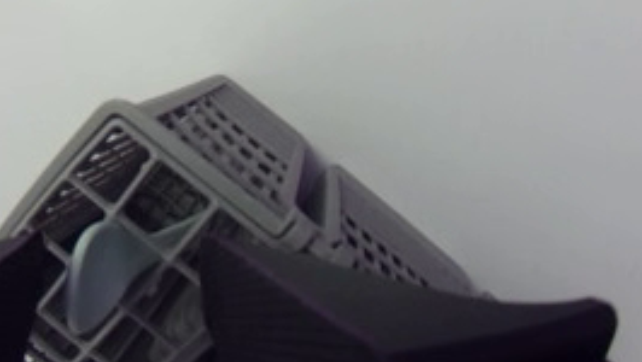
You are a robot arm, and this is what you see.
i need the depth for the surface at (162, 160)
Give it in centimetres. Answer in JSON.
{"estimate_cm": 12.3}

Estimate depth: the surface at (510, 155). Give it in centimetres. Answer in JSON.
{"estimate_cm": 24.0}

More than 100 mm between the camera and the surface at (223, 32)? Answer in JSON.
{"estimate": true}

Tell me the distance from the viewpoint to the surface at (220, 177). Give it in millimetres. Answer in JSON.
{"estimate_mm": 119}

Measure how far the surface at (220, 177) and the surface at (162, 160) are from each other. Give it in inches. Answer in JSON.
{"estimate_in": 0.6}

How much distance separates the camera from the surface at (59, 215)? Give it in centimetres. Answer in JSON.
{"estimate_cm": 12.8}

